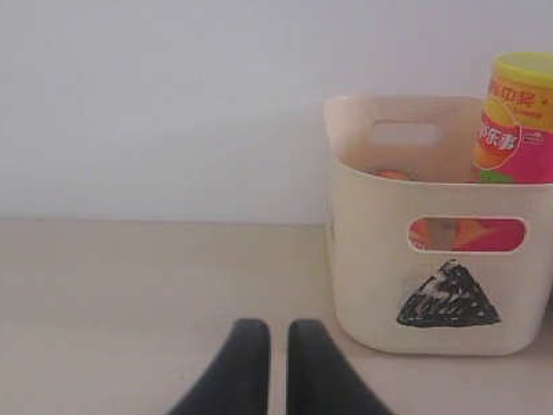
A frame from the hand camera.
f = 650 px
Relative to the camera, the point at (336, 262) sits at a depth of 49.2 centimetres.
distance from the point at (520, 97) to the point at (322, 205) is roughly 29.7 centimetres
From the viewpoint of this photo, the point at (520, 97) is 41.2 centimetres away.
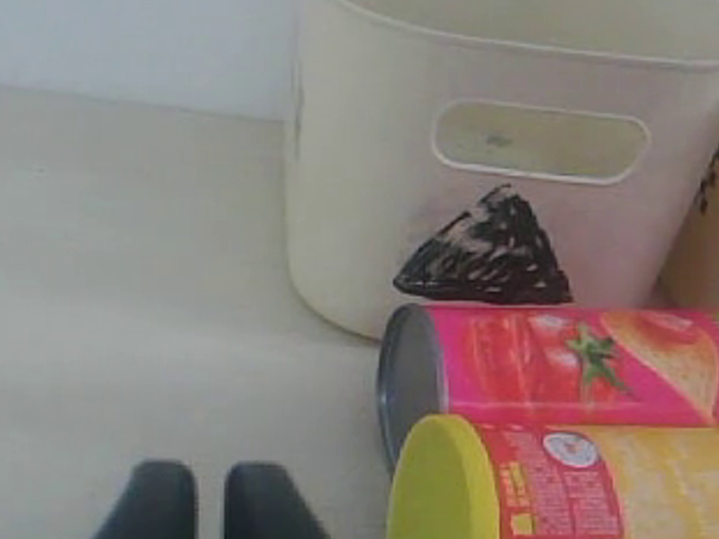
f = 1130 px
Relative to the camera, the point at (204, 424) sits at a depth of 41.6 centimetres.
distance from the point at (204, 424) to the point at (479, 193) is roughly 13.5 centimetres
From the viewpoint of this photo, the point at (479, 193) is 43.6 centimetres away.
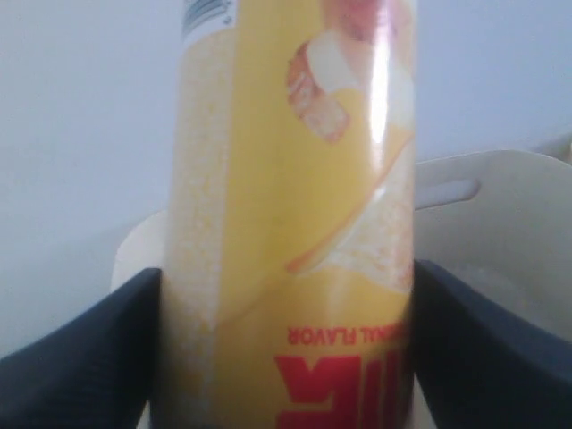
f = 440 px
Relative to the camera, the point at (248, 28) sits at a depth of 9.2 centimetres.
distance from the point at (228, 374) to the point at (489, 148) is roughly 38.1 centimetres
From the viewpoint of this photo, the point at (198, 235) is 9.2 centimetres away.
